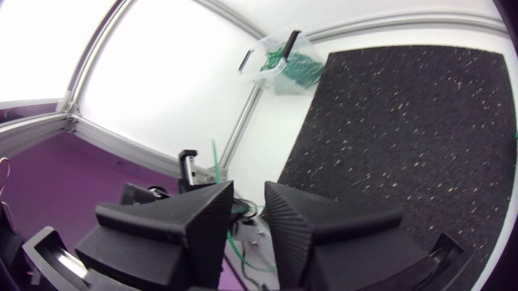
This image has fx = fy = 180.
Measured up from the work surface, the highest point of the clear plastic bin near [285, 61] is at 18 centimeters.
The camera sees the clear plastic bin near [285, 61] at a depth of 44 centimeters.
